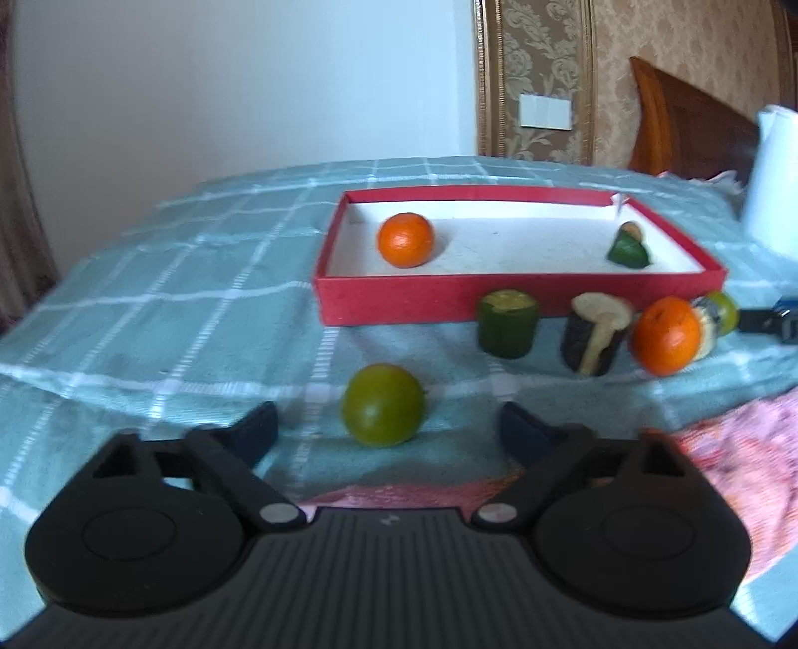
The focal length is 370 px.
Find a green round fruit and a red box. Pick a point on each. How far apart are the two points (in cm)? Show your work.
Green round fruit: at (382, 411), depth ≈ 13.6 cm
Red box: at (424, 302), depth ≈ 20.8 cm
Difference in the image plane ≈ 4.8 cm
Depth difference = 20.8 - 13.6 = 7.2 cm
Straight-line distance = √(difference in the image plane² + depth difference²) = √(4.8² + 7.2²) = 8.7 cm
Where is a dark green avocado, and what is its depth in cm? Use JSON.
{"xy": [627, 252], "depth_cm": 26.4}
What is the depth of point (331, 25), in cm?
67.7
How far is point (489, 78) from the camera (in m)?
0.74
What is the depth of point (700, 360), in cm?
17.1
